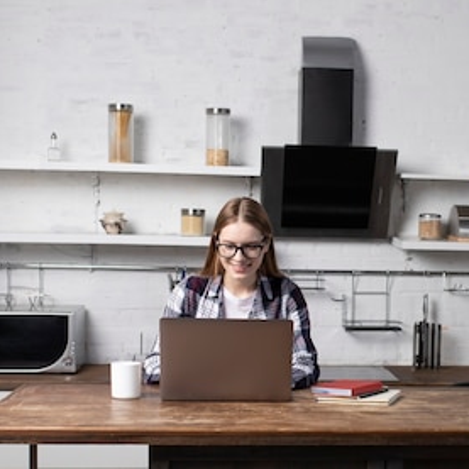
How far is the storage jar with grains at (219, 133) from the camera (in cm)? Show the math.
Edges: (218, 107), (218, 166)
True size ≈ 28.1 cm
Size in pixels = 166 − 107 = 59 px
Focal length ≈ 940 px
Depth = focal length × true size ÷ size in pixels = 940 × 28.1 ÷ 59 = 447.7 cm
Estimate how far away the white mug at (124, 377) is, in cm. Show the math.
Edges: (126, 360), (126, 399)
True size ≈ 12.0 cm
Size in pixels = 399 − 360 = 39 px
Depth = focal length × true size ÷ size in pixels = 940 × 12.0 ÷ 39 = 289.2 cm
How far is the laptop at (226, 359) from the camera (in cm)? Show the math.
Edges: (160, 360), (291, 361)
True size ≈ 39.0 cm
Size in pixels = √((291 − 160)² + (361 − 360)²) = 131 px
Depth = focal length × true size ÷ size in pixels = 940 × 39.0 ÷ 131 = 279.8 cm
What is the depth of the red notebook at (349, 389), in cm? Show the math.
Edges: (311, 388), (387, 388)
True size ≈ 24.0 cm
Size in pixels = 387 − 311 = 76 px
Depth = focal length × true size ÷ size in pixels = 940 × 24.0 ÷ 76 = 296.8 cm
